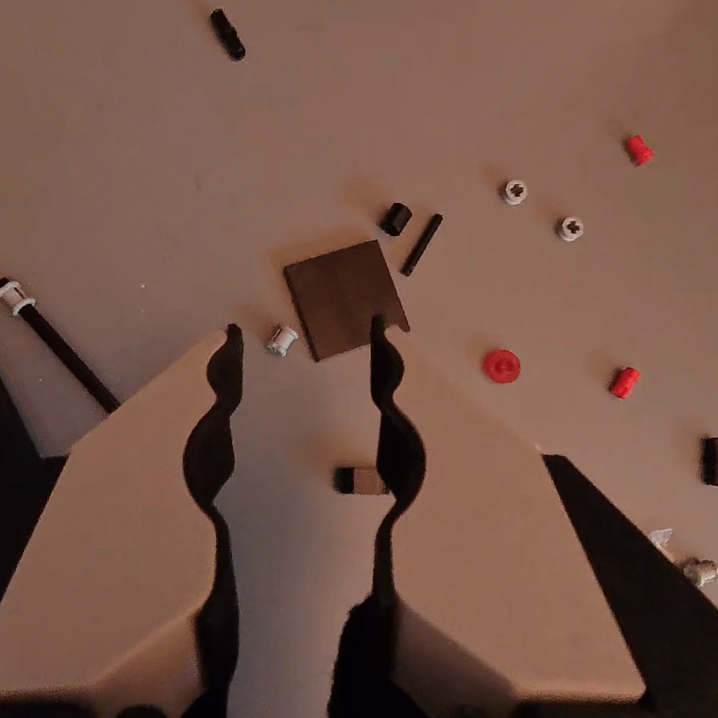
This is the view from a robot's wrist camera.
Prompt: the depth at pixel (606,44)? Round it.
Response: 24 cm

Prompt: the depth at pixel (596,386)? Round it.
Response: 22 cm

Prompt: the depth at pixel (338,33)? Round it.
Response: 22 cm

Prompt: the depth at pixel (543,496)? Round it.
Response: 9 cm

Prompt: the depth at pixel (335,479)? Round it.
Response: 19 cm

Prompt: the depth at pixel (587,554)? Round it.
Response: 8 cm

Prompt: What distance separates pixel (543,496) from pixel (606,44)? Round it.
Response: 21 cm

Prompt: Pixel (257,246) is how far from the camera? Round it.
Response: 20 cm

